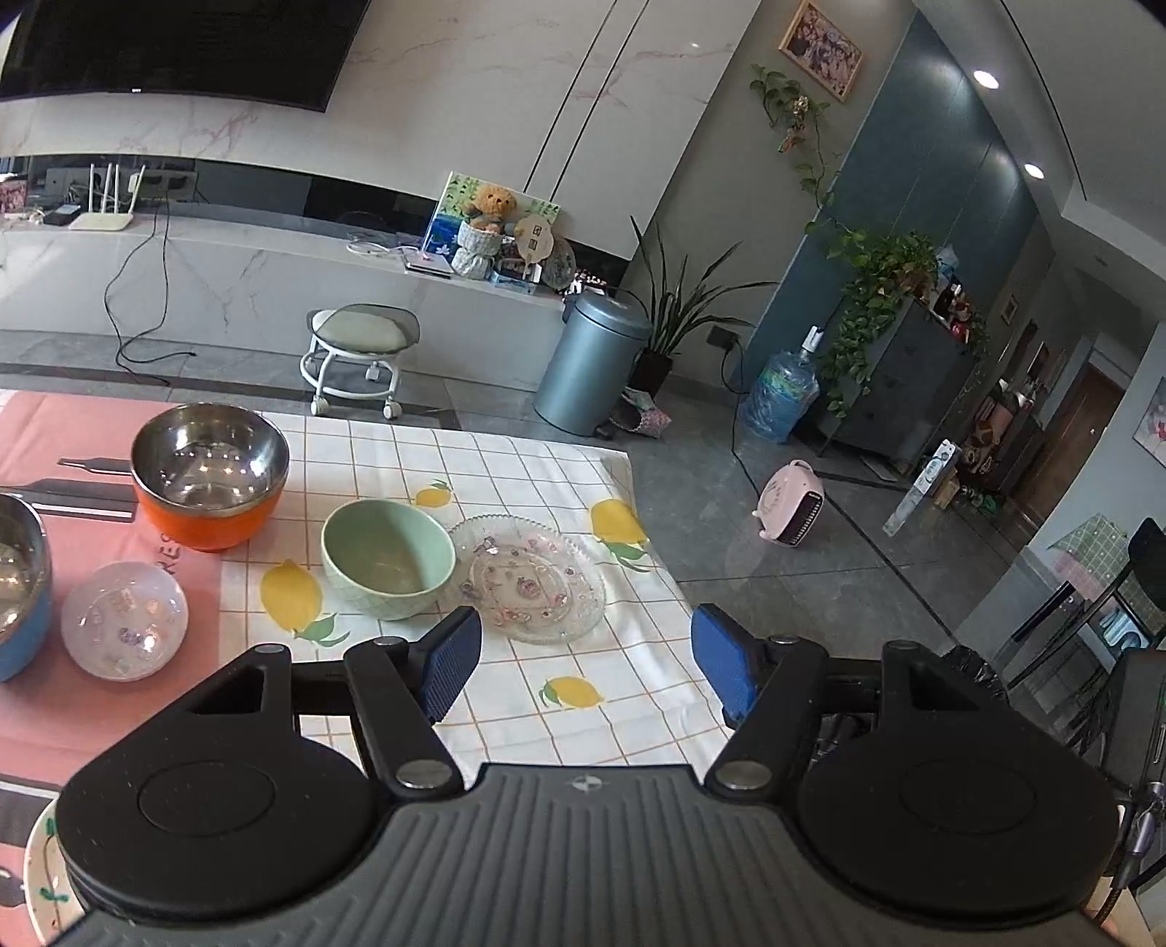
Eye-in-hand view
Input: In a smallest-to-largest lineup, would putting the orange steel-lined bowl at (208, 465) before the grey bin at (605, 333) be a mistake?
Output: no
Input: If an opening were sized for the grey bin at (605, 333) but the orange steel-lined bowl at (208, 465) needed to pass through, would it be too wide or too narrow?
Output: too wide
